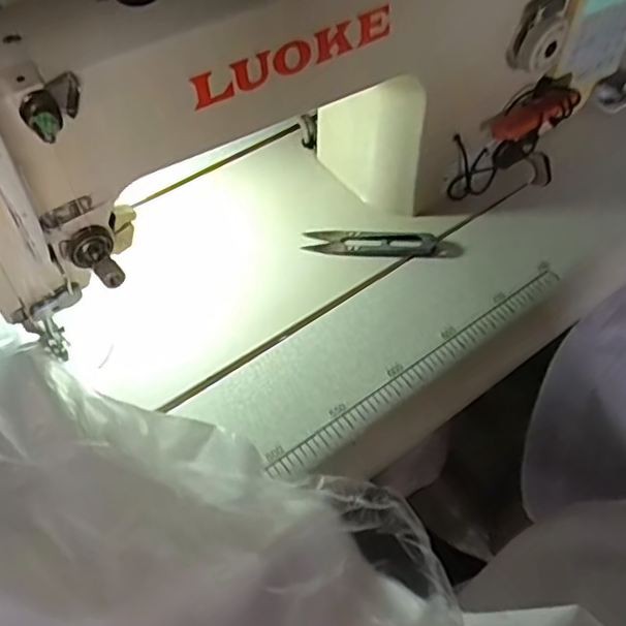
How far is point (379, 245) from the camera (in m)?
0.51
